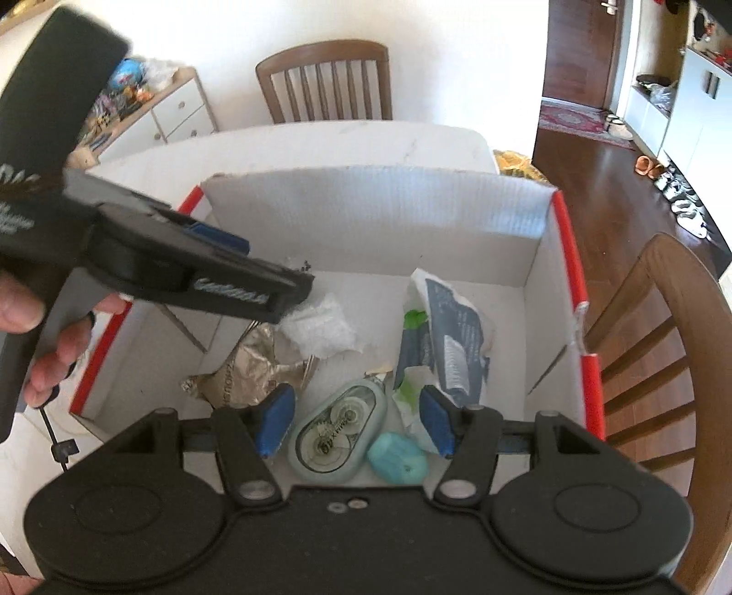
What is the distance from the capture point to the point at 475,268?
0.887 ft

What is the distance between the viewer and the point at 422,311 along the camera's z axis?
0.242 metres

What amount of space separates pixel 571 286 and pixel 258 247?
0.843 ft

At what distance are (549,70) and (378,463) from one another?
113.62 inches

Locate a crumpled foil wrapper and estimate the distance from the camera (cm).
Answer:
[247, 370], 21.9 cm

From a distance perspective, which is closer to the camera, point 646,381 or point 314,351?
point 314,351

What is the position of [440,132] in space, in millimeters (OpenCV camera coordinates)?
(121, -264, 441)

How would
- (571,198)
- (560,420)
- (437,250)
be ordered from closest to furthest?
(560,420) → (437,250) → (571,198)

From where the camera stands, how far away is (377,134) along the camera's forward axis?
0.456 metres

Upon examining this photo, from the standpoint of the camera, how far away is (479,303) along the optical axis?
271 mm

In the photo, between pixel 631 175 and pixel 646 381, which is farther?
pixel 631 175

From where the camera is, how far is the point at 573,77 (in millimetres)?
1769

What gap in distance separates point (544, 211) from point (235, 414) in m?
0.223

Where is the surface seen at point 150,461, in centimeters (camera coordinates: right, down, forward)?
(-4.4, 3.1, 5.8)

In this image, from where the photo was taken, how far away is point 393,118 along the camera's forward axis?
109.3cm

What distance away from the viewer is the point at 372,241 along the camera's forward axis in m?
0.273

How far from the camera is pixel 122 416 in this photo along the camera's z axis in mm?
186

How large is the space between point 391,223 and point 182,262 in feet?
0.602

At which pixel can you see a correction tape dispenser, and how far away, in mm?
(336,430), 218 mm

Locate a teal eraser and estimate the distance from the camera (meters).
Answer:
(397,457), 0.195 meters
